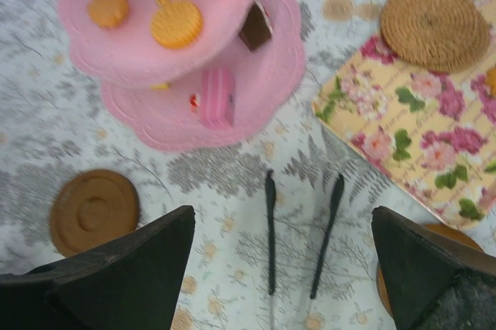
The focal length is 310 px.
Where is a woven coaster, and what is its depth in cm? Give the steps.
Pixel: (434, 32)
Opposite edges: (382, 36), (489, 36)
Size in pixels = 489 − 382 = 107 px
Actual size ≈ 12.0 cm
Depth = focal length × actual size / size in pixels = 310 × 12.0 / 107 = 34.8 cm
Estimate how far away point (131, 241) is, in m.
0.098
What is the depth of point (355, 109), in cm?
35.4
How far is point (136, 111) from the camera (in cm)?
37.9
